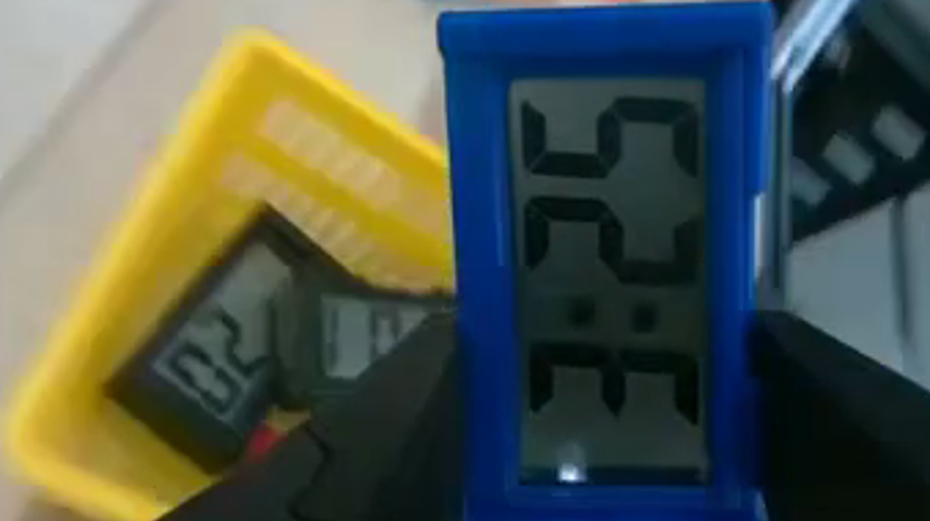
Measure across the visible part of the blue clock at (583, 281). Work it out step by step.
True size: about 3.3 cm
Opposite edges: (459, 281), (753, 281)
Size in pixels = 753 - 459 = 294 px
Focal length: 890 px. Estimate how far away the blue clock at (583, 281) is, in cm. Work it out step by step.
Distance from the camera = focal length * true size / size in pixels = 890 * 3.3 / 294 = 10.0 cm
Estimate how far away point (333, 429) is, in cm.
7.3
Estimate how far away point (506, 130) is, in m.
0.098
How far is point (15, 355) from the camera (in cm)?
20.4
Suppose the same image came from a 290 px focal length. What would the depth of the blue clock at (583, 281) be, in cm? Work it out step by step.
Distance from the camera = focal length * true size / size in pixels = 290 * 3.3 / 294 = 3.3 cm
